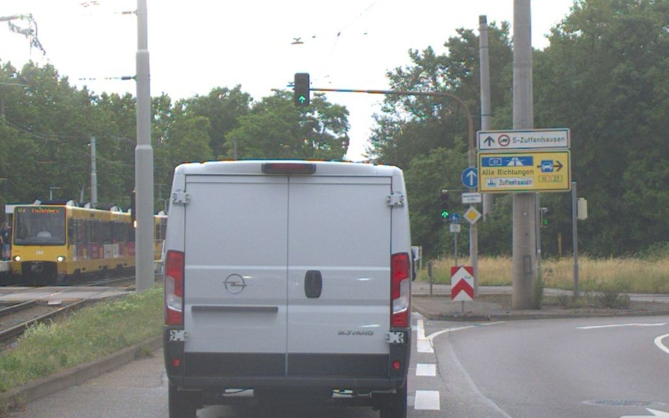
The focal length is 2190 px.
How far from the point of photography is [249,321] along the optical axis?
17194mm

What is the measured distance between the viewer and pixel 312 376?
17.2 m

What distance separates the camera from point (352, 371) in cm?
1719

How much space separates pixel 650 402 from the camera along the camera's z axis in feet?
73.7

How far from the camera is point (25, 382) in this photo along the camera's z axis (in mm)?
21470

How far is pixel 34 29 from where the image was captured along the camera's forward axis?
5072cm

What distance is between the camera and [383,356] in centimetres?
1715

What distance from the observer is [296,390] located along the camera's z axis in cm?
1712
